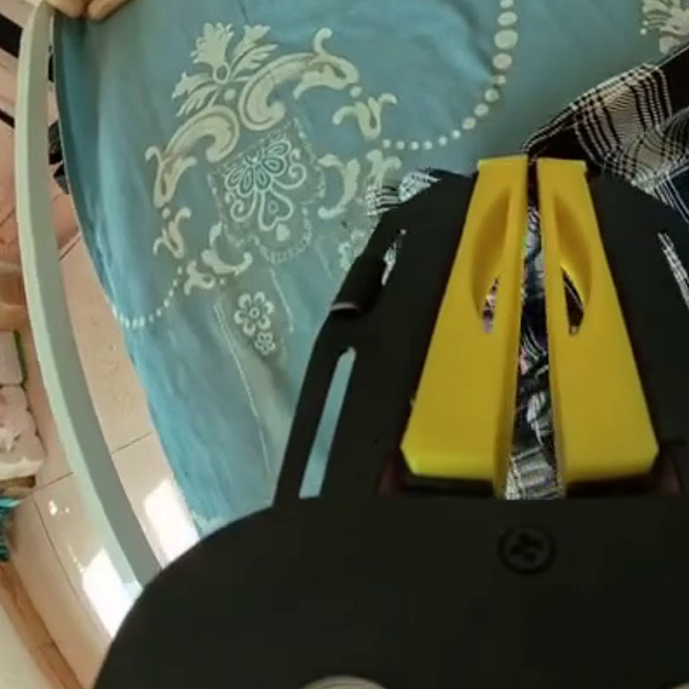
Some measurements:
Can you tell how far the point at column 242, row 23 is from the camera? The point at column 242, row 23 sits about 51.2 cm away.
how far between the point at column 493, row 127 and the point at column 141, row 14 ~57.1 cm
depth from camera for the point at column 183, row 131 About 55.4 cm.
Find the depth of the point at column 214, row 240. 53.2 cm from the camera.
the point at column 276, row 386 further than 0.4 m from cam Yes
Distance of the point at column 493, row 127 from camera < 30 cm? No
